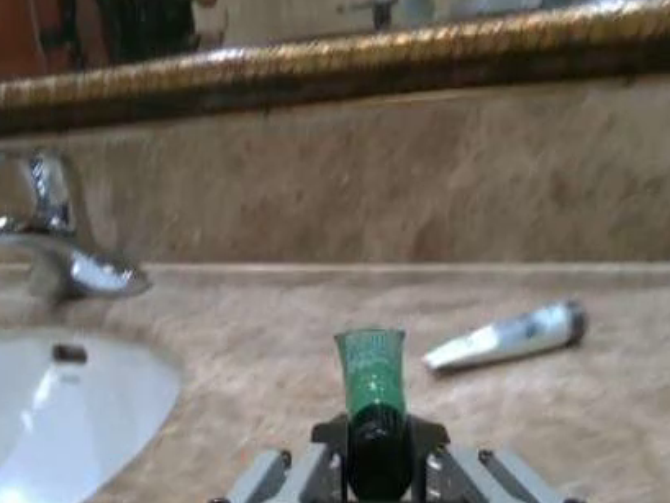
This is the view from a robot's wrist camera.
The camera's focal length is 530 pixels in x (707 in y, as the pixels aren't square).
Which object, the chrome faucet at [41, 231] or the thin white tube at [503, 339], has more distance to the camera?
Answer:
the chrome faucet
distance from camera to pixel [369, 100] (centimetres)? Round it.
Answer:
53 centimetres
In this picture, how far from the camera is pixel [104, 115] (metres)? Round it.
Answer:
0.62 metres
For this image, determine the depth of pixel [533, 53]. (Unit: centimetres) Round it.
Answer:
47 centimetres
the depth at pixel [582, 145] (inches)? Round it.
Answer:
19 inches
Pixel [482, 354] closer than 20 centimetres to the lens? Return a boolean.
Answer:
false
